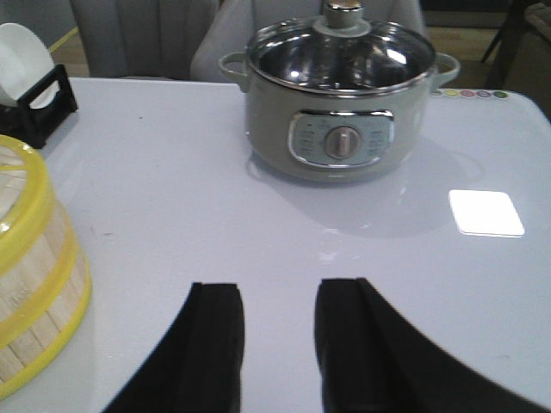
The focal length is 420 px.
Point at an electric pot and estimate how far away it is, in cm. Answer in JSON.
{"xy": [336, 133], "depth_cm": 47.7}
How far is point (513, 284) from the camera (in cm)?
44.2
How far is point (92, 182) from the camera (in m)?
0.565
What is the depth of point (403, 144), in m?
0.534
